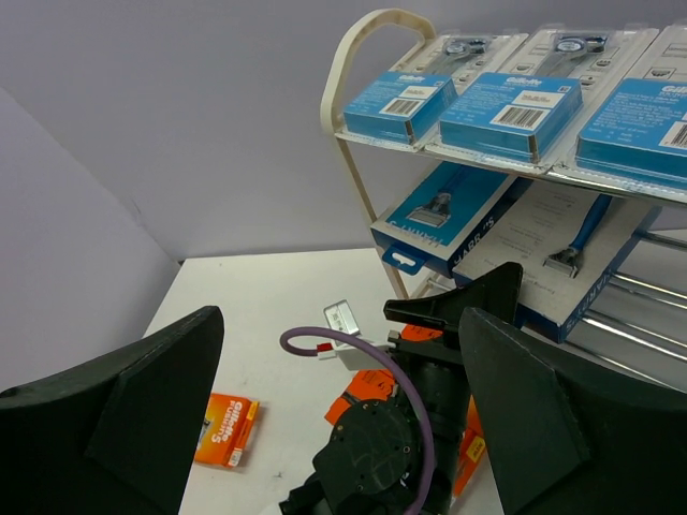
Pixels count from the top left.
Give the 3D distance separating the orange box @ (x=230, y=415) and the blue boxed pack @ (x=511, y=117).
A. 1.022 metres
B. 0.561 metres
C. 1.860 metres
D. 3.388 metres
B
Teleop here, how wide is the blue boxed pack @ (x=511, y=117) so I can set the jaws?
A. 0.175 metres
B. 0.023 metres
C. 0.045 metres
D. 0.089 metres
D
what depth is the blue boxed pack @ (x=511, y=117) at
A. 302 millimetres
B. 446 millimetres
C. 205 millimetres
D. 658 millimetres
A
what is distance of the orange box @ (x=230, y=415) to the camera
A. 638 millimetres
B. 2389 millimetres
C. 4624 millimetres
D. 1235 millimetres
A
